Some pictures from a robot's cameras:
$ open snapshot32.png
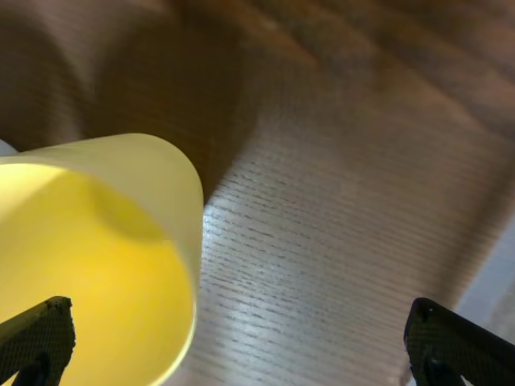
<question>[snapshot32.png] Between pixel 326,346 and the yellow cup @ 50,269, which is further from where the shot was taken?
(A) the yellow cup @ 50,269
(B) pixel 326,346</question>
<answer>(B)</answer>
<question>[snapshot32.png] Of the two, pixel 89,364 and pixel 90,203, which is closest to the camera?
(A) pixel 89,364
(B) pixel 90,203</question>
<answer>(A)</answer>
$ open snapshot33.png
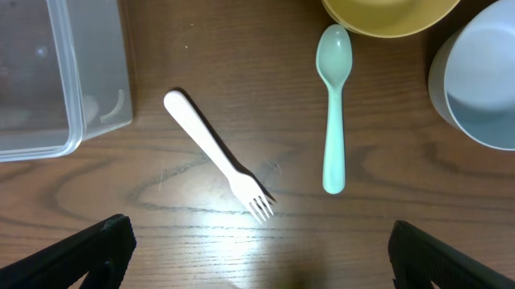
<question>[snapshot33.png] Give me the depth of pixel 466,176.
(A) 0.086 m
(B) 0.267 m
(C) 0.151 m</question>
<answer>(B)</answer>
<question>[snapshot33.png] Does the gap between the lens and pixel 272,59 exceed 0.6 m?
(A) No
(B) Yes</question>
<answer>(A)</answer>
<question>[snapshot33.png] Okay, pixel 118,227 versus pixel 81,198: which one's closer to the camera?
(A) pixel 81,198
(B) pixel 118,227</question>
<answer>(B)</answer>
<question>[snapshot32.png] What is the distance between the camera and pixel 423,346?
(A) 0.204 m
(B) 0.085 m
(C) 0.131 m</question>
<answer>(B)</answer>
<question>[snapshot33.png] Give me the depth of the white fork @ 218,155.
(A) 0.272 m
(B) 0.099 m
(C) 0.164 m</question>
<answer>(A)</answer>
